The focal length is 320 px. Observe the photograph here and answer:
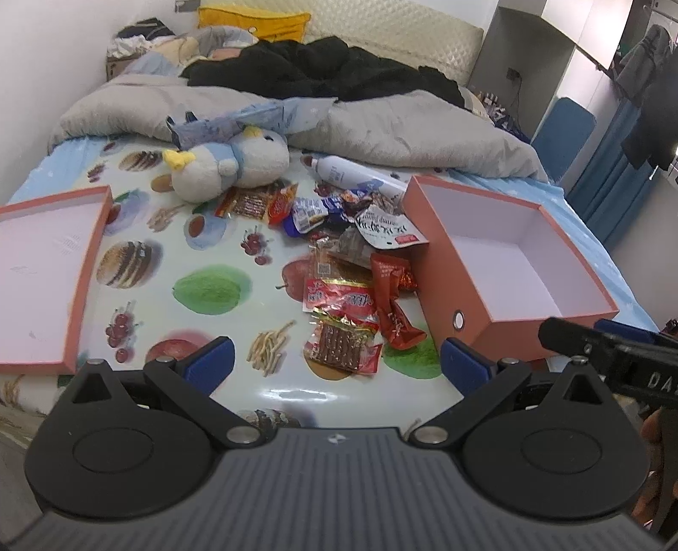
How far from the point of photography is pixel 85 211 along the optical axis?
0.423 metres

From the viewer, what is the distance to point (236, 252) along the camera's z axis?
0.462m

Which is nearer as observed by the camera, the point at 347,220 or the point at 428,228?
the point at 428,228

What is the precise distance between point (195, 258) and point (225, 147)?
8.11 inches

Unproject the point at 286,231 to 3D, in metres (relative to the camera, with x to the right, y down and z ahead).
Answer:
(-0.082, -0.069, 0.493)

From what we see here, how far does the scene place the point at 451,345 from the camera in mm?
129

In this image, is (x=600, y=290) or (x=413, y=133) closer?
(x=600, y=290)

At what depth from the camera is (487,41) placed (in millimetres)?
1570

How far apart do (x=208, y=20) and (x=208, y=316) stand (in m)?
1.823

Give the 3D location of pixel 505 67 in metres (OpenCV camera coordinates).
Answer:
(1.207, -1.492, 1.701)

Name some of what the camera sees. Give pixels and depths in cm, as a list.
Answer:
- brown packet (343, 344): 38.7 cm
- grey duvet (381, 125): 76.6 cm
- plush penguin (237, 165): 49.1 cm
- white bottle (351, 173): 60.4 cm
- empty orange box (449, 271): 39.9 cm
- blue chair (560, 130): 149.8 cm

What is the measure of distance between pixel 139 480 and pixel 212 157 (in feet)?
1.680

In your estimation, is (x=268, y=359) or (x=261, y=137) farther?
(x=261, y=137)

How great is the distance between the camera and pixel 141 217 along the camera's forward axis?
45.8 cm

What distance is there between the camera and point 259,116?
0.498 metres

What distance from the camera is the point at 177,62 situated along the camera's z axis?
99.4 centimetres

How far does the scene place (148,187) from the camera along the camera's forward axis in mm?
513

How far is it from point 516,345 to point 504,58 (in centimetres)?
229.0
